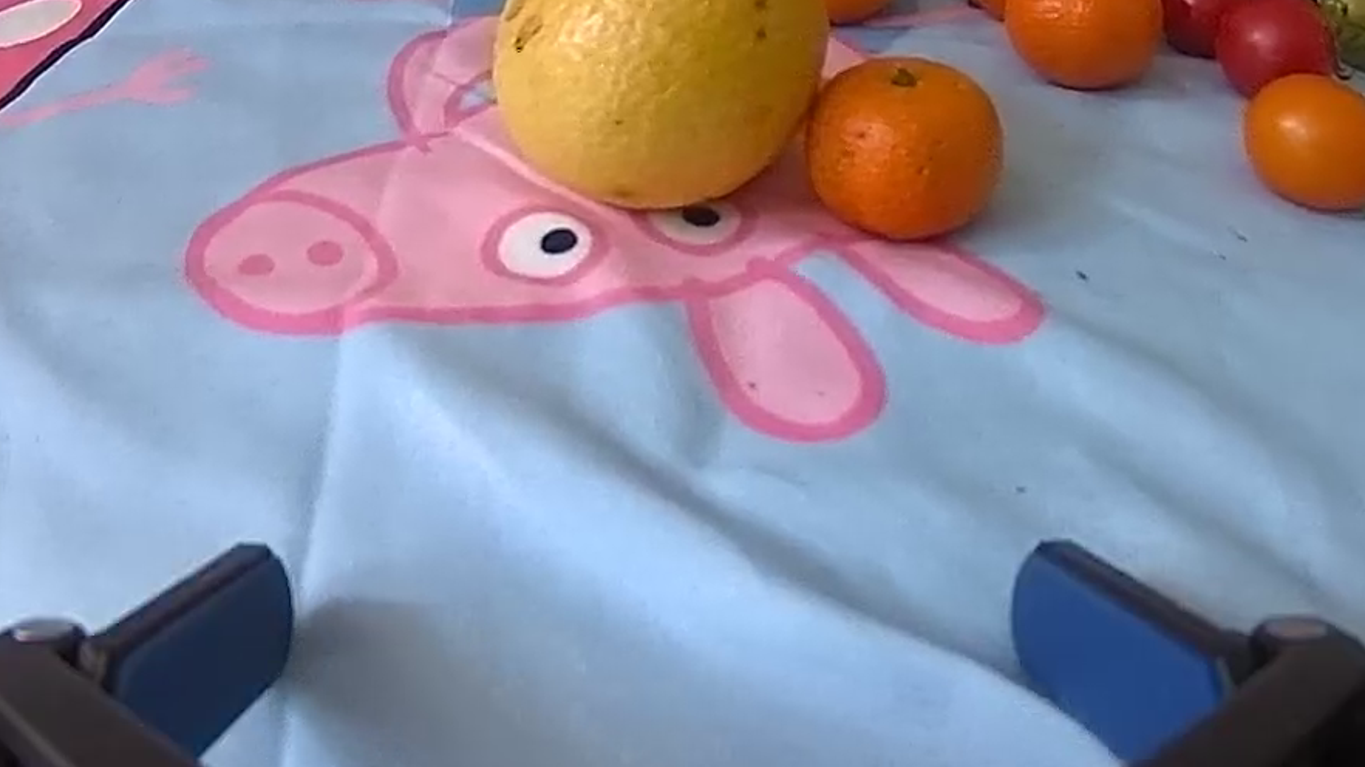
What would you say the width of the tangerine at (900, 143) is?
Approx. 3.6 centimeters.

